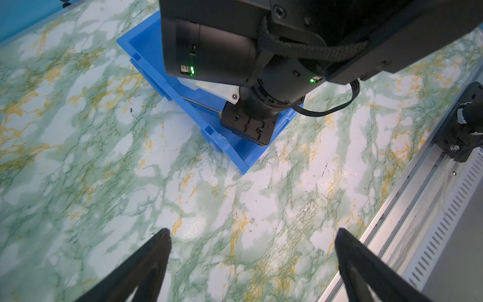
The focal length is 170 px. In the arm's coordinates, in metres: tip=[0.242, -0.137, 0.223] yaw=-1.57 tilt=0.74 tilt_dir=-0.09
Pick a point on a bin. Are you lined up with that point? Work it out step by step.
Bin: pixel (146, 47)
Spot straight below the gripper: (234, 209)
Offset right in the picture ≈ -0.138 m
Offset up in the picture ≈ 0.221 m
Picture right, in the arm's axes = (cos(yaw), sin(yaw)) = (cos(-1.57), sin(-1.57)) = (0.001, -1.000)
Picture up, in the arm's axes = (-sin(yaw), cos(yaw)) = (1.000, 0.001)
Move = offset right × picture right + offset up × picture up = -0.138 × (0.001, -1.000) + 0.221 × (1.000, 0.001) = (0.221, 0.138) m
Goal = tip + move = (0.242, -0.137) + (0.221, 0.138) = (0.463, 0.001) m
Distance to move = √(0.221² + 0.138²) = 0.261 m
Lined up (within 0.02 m)? 0.261 ≥ 0.02, so no
